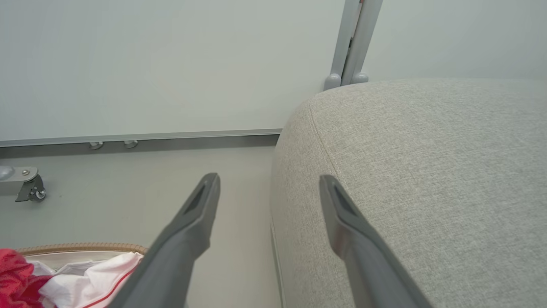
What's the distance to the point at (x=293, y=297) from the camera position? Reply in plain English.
The point at (x=293, y=297) appears at a camera distance of 0.270 meters.
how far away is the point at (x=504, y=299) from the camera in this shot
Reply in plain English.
The z-distance from the camera to the point at (x=504, y=299) is 0.144 meters.
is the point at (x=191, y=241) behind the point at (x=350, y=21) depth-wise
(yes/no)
No
